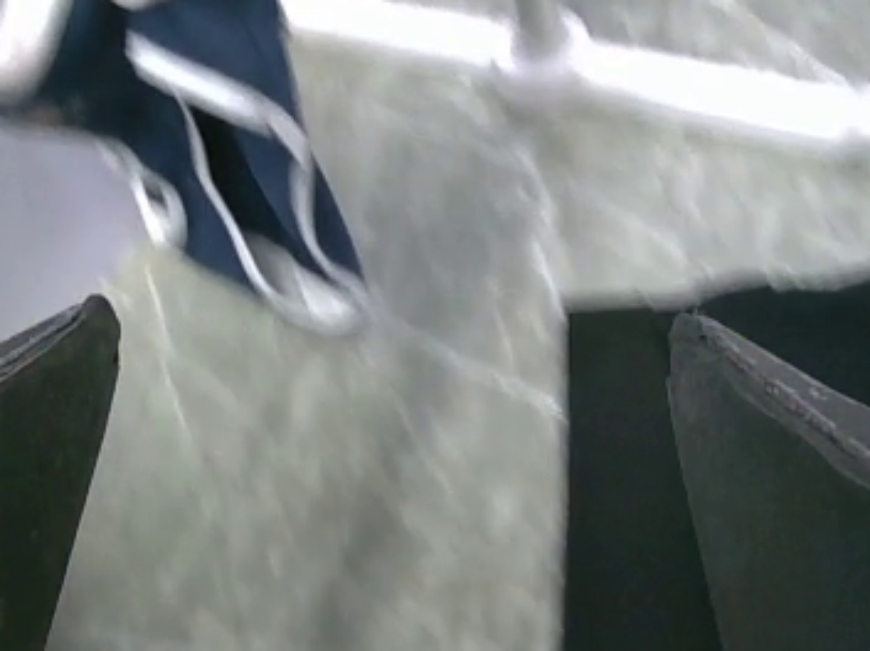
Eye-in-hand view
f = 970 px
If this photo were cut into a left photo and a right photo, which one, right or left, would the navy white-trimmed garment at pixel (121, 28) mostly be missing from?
right
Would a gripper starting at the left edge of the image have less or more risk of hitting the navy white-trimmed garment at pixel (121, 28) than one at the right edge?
more
